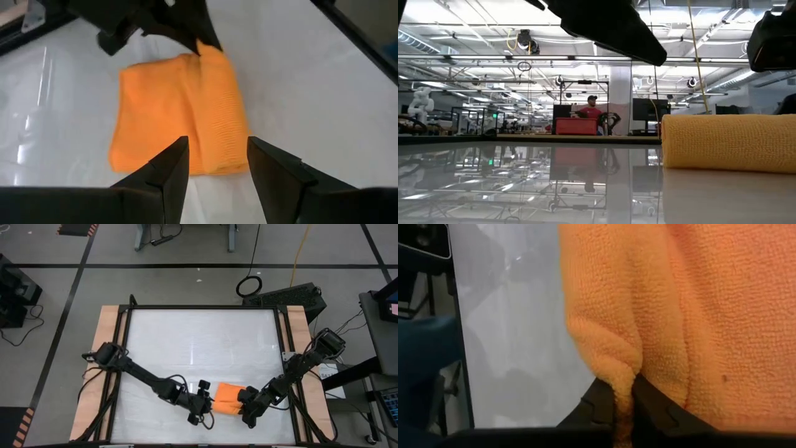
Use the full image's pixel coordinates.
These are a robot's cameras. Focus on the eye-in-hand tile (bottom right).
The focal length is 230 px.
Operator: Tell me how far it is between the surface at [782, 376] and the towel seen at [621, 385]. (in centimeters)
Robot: 6.5 cm
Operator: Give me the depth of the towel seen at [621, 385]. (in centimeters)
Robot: 8.7 cm
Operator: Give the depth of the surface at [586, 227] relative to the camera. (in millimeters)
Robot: 103 mm
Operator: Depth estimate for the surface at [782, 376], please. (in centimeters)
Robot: 9.0 cm
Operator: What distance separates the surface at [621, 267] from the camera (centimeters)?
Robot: 10.1 cm
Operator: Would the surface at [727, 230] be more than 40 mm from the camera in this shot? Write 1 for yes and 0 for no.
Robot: 1
